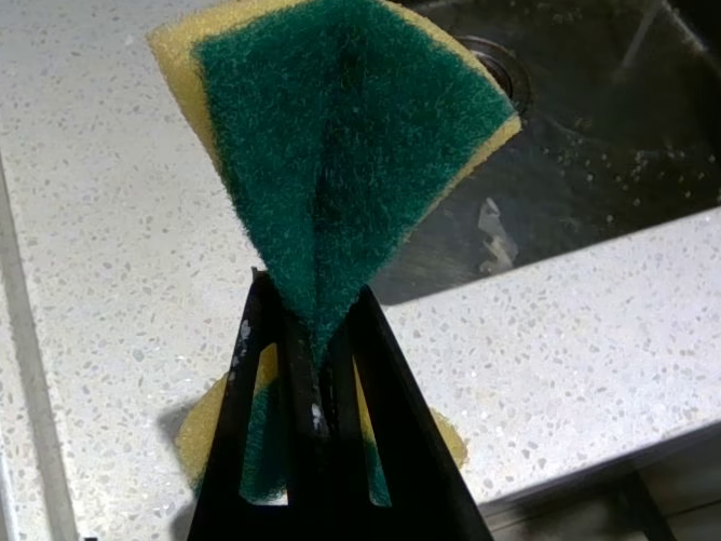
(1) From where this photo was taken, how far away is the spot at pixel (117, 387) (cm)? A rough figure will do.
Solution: 29
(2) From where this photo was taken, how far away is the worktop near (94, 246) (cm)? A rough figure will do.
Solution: 31
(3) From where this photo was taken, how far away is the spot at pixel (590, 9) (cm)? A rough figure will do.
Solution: 75
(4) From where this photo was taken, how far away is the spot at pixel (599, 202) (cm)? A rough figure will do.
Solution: 65
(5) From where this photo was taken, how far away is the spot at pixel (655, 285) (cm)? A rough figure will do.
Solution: 36
